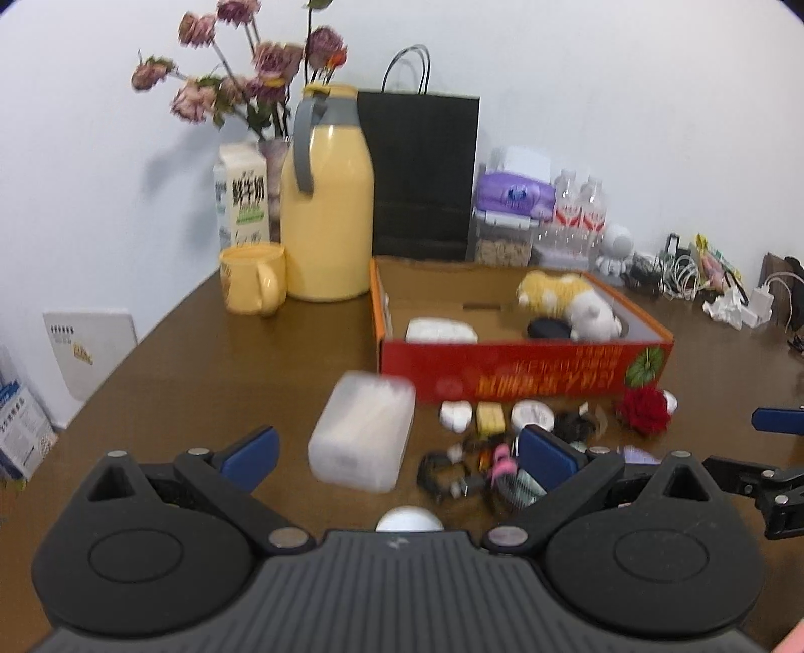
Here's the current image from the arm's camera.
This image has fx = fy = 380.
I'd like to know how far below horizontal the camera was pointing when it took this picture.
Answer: 27°
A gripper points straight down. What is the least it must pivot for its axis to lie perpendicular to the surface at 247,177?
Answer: 87°
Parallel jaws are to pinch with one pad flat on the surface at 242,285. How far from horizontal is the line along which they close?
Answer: 1°
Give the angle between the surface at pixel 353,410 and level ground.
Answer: 3°
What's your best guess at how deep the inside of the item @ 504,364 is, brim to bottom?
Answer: 7.1 centimeters
